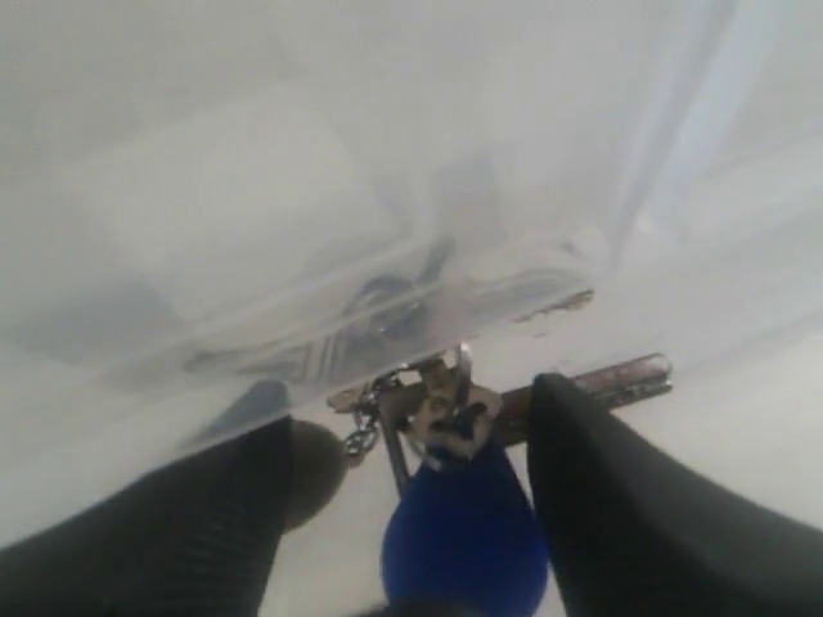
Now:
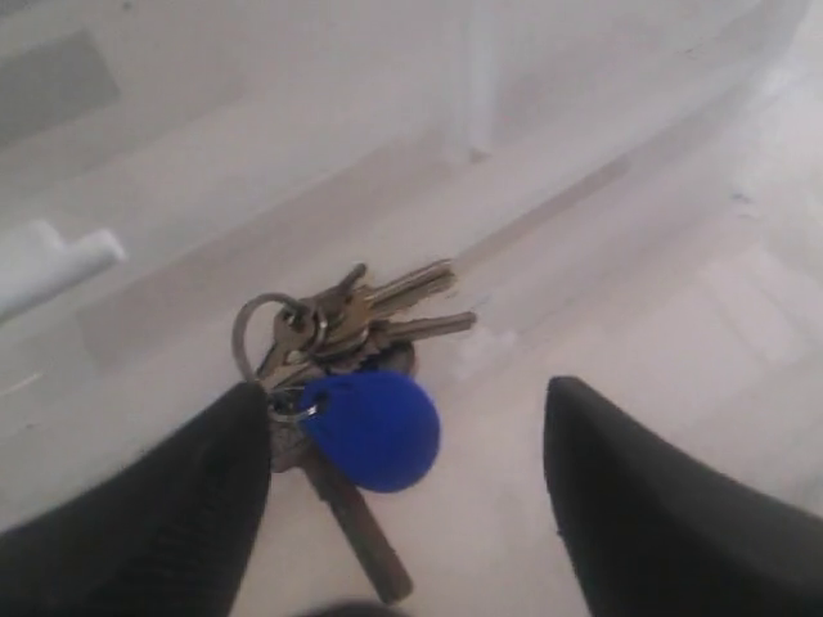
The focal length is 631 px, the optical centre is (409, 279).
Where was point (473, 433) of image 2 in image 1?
hidden
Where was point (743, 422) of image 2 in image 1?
out of view
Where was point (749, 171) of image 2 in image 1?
out of view
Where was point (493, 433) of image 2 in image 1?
hidden
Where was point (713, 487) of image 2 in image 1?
on the gripper
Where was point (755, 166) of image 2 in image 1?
out of view
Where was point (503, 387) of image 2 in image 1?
hidden
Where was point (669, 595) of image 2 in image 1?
on the gripper
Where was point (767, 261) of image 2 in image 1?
out of view
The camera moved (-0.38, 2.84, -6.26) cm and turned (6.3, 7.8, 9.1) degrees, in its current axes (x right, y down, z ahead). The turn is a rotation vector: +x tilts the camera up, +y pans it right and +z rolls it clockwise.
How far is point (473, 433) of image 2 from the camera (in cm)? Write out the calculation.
Same point in image 1: hidden, so can't triangulate
Estimated depth ≈ 23.4 cm
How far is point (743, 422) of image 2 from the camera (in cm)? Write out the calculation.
Same point in image 1: out of view, so can't triangulate
Estimated depth ≈ 23.5 cm
